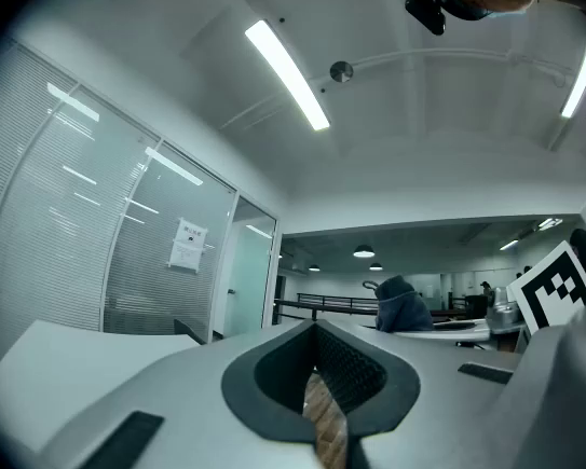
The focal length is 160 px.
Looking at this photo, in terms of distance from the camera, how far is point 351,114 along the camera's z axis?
7.169 feet

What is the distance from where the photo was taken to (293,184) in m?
3.345

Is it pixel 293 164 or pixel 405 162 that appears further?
pixel 293 164

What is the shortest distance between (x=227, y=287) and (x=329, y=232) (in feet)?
7.015

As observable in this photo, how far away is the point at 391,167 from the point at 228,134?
2.524 metres

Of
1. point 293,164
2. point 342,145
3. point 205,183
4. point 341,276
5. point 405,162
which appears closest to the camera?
point 205,183

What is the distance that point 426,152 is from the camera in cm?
197.6

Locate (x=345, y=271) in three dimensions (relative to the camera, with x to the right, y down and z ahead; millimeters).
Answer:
(2009, 1406, 5919)

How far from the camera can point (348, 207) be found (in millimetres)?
2450

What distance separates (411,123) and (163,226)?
3.657m

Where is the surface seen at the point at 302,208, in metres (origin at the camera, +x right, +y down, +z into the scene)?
(0.175, -0.479, 2.981)

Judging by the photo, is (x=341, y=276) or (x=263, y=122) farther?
(x=341, y=276)

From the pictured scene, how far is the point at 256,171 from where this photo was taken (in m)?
2.555

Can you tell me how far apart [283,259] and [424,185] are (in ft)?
15.919

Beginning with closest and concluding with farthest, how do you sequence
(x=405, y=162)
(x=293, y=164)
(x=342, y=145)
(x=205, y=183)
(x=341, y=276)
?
(x=205, y=183) → (x=405, y=162) → (x=342, y=145) → (x=293, y=164) → (x=341, y=276)

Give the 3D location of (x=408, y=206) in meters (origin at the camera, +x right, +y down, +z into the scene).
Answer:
(1.581, -0.408, 1.921)

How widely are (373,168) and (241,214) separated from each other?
2316 mm

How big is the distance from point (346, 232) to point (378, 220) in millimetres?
527

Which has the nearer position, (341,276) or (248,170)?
(248,170)

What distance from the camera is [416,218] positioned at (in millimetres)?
1813

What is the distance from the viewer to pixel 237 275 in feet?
9.573

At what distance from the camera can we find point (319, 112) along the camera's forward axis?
148.0cm

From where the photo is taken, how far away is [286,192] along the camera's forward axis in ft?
10.539
